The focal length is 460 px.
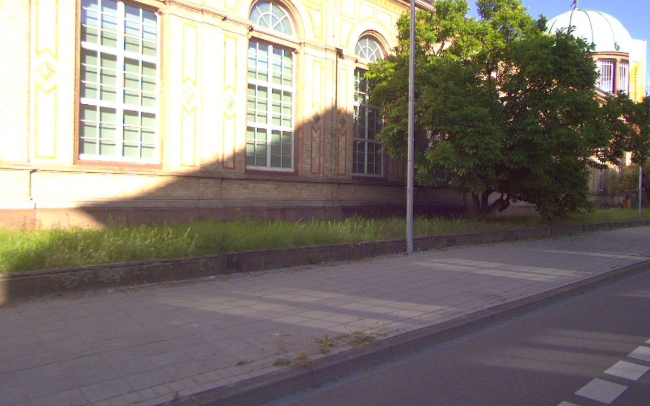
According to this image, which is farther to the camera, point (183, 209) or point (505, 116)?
point (505, 116)

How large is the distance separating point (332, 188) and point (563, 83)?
26.5ft

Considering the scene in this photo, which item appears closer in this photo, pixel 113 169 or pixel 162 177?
pixel 113 169

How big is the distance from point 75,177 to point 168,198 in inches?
93.9

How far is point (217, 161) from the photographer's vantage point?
13688 millimetres

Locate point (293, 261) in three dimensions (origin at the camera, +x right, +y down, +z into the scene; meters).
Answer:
(-0.58, 1.04, 8.45)

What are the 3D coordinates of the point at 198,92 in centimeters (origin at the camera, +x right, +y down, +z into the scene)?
(-372, -314, 1331)

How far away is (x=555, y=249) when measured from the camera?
38.7ft

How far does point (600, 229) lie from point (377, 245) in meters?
14.1

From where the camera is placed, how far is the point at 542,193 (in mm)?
16715

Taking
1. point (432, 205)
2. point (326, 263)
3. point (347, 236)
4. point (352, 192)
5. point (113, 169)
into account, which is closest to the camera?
point (326, 263)

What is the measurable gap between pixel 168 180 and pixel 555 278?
984 cm

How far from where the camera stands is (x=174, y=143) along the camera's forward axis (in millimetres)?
12883

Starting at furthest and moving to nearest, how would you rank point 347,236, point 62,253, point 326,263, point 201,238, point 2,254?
point 347,236 > point 326,263 > point 201,238 > point 62,253 > point 2,254

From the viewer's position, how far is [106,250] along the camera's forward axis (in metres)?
6.55

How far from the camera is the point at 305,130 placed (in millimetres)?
16092

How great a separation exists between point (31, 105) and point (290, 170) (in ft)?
26.0

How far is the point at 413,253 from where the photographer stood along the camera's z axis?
10242 mm

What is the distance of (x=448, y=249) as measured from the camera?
11137mm

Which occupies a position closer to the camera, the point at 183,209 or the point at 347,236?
the point at 347,236

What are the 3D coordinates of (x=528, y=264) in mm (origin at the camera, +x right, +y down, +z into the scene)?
(4219, 1229, 9481)

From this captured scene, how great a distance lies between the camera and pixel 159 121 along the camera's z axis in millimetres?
12820

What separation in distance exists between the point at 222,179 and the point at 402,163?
8.89m
